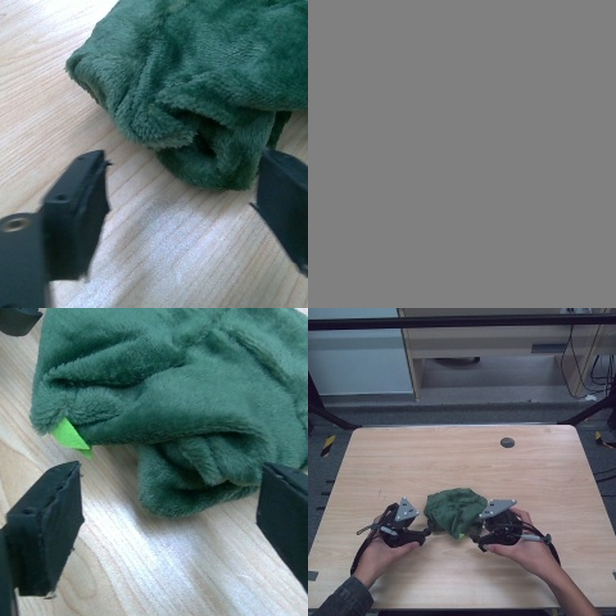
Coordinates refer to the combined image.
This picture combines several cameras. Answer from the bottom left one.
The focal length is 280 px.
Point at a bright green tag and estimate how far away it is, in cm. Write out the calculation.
Position in the image: (69, 437)
Endpoints: (56, 423), (82, 453)
Apparent size = √((82 - 56)² + (453 - 423)²) = 40 px
Real size ≈ 1.8 cm
Depth = focal length × real size / apparent size = 280 × 1.8 / 40 = 12.6 cm
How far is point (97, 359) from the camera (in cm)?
11.8
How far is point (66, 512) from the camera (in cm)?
8.3
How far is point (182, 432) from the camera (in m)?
0.107
